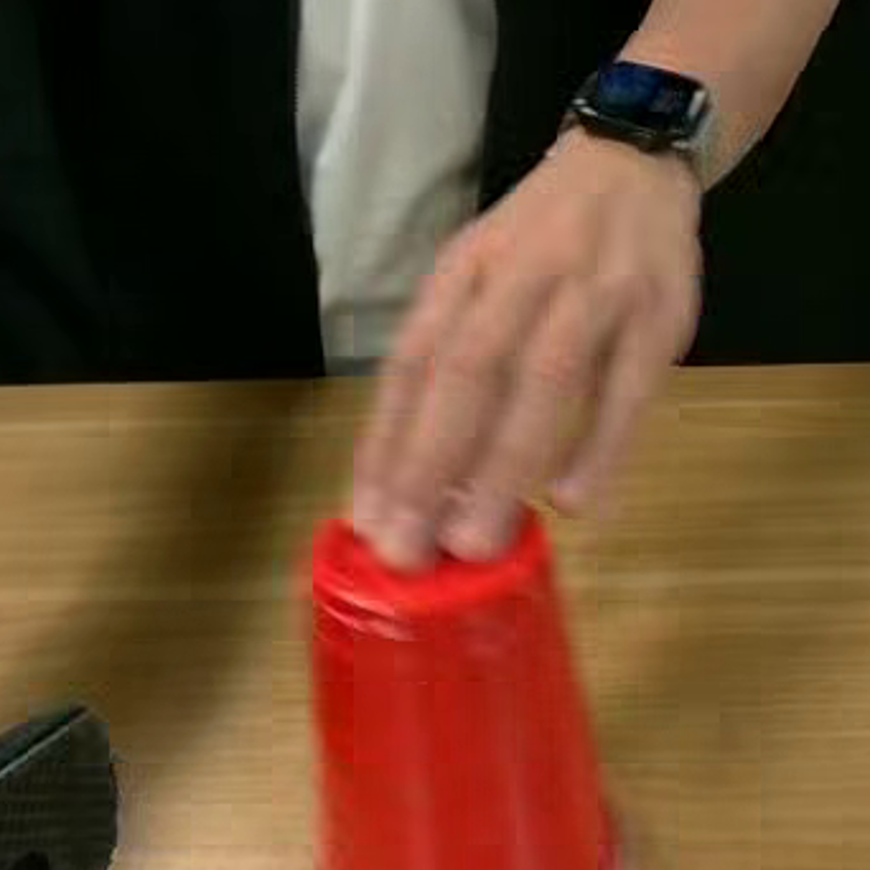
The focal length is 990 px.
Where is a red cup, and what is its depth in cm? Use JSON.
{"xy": [471, 853], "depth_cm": 24.9}
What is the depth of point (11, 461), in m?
0.560
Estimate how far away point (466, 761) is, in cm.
24.3
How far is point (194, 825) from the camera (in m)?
0.319
